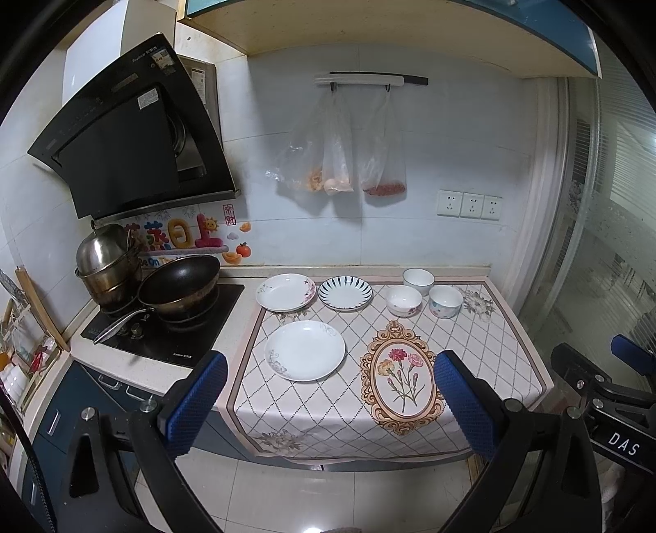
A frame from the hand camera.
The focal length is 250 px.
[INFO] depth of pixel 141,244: 36 in
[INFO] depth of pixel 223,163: 25 in
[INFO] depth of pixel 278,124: 26 in
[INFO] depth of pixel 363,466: 33 in
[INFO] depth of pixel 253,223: 34 in
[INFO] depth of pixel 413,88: 22 in
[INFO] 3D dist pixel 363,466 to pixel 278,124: 51 in
